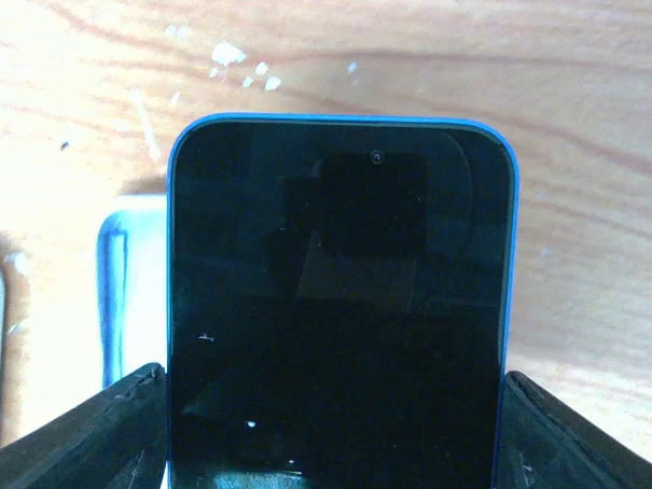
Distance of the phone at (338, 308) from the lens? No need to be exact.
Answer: 3 inches
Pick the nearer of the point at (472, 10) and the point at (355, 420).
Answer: the point at (355, 420)
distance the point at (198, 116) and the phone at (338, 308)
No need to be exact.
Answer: 3 inches
